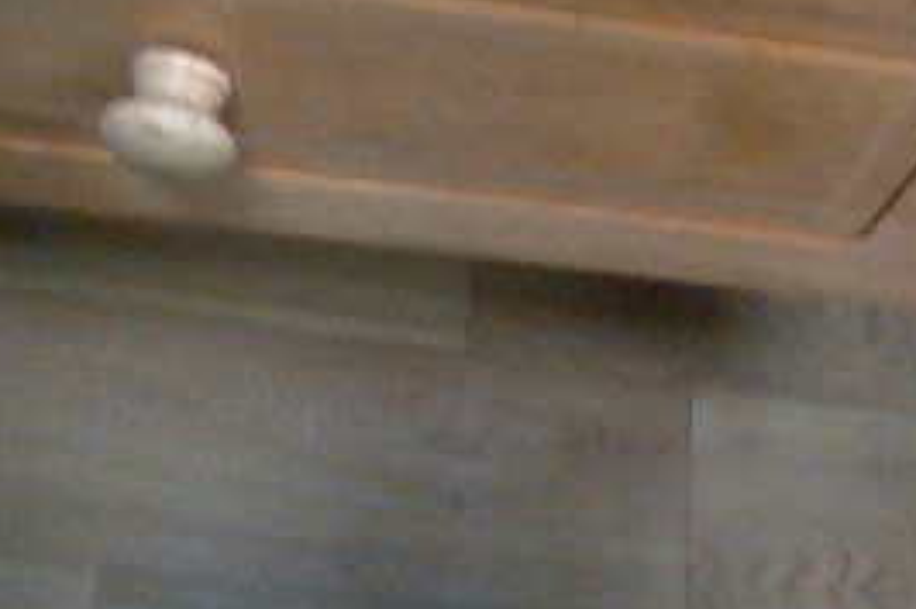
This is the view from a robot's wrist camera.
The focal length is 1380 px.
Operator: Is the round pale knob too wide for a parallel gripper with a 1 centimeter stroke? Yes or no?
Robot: Yes.
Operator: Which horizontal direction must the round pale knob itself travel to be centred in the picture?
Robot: Right.
